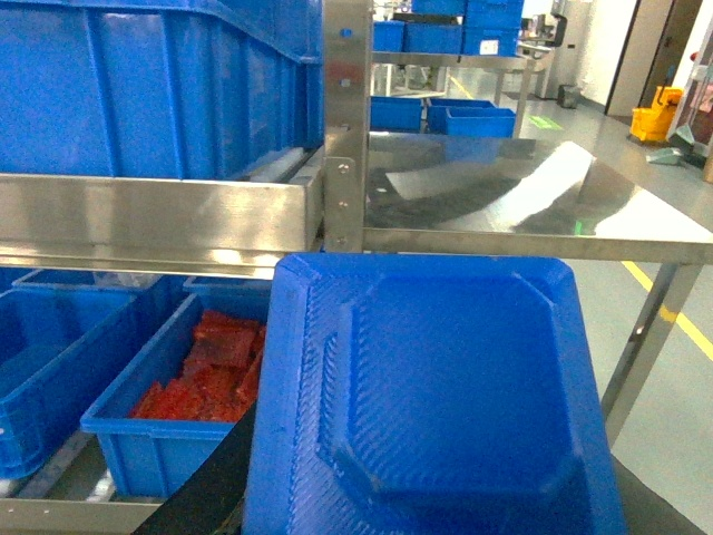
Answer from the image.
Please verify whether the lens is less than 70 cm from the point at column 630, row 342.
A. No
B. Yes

A

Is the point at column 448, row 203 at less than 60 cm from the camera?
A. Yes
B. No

B

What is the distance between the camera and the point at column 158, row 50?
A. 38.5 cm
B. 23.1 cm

A

